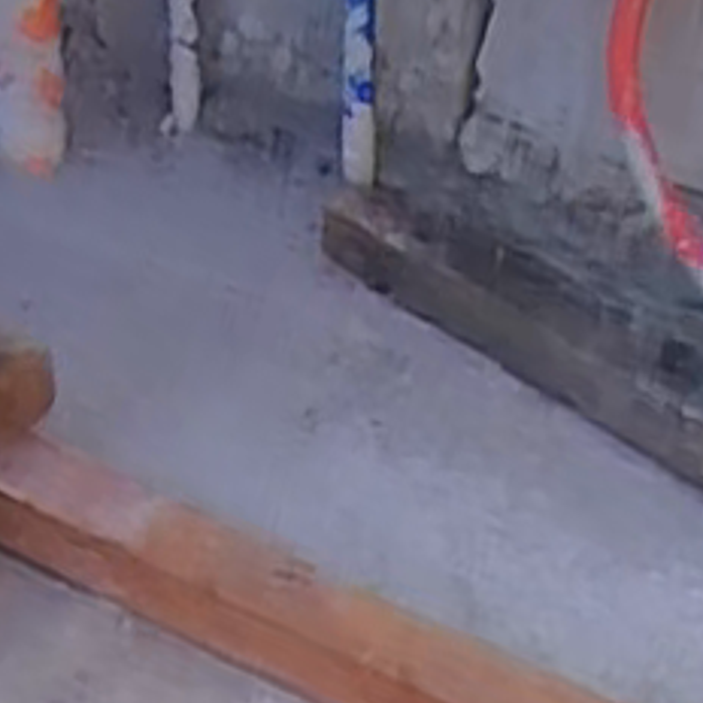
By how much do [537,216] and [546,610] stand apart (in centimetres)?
41.2

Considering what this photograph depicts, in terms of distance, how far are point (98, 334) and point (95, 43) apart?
0.327 metres

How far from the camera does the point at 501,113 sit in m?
1.294

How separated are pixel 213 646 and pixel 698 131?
20.80 inches

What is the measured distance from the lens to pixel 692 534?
1021 millimetres

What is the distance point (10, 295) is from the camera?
129.5 centimetres

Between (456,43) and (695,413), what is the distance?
15.28 inches

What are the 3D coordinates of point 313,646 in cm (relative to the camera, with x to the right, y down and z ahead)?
(-1.8, 14.4, 85.7)

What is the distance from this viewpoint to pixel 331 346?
1.194m

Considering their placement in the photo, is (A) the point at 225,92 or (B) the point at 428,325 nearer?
(B) the point at 428,325

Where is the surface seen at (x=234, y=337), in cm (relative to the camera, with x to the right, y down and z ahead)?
(-8.0, -0.9, 122.0)

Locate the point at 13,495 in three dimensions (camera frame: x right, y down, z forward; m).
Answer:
(-0.181, 0.077, 0.953)

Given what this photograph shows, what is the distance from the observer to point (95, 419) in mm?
1181

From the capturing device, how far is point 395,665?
2.725 feet

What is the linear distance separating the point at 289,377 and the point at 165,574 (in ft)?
0.940

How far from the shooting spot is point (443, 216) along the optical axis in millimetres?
1315

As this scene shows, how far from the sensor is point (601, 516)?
1041mm

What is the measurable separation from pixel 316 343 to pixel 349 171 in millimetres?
193

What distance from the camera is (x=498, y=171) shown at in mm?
1302
